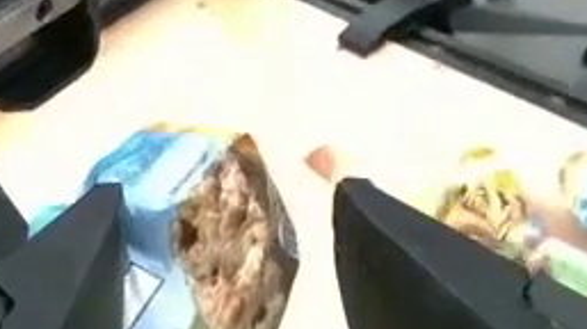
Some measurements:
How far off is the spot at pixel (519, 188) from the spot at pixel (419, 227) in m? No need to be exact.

~0.22 meters

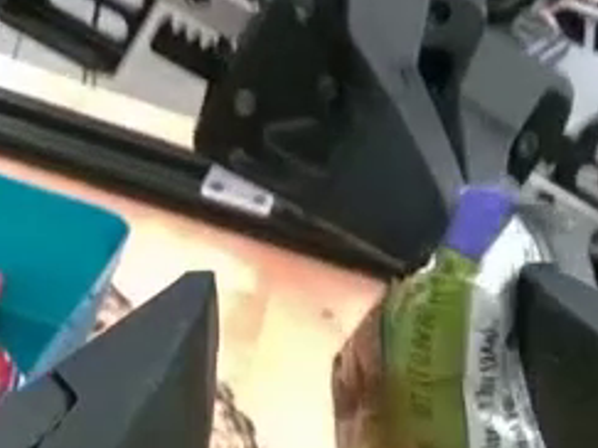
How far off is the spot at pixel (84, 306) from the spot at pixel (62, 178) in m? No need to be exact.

~0.24 meters

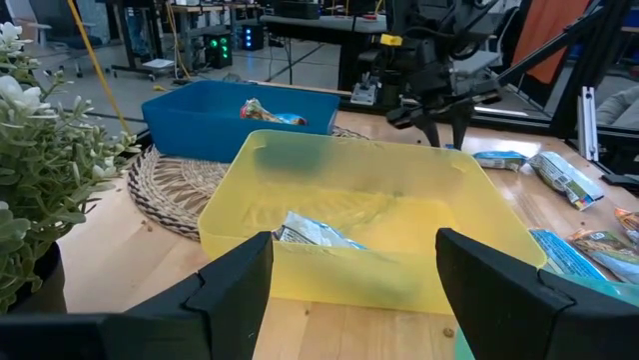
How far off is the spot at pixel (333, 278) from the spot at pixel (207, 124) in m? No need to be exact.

~0.28 meters

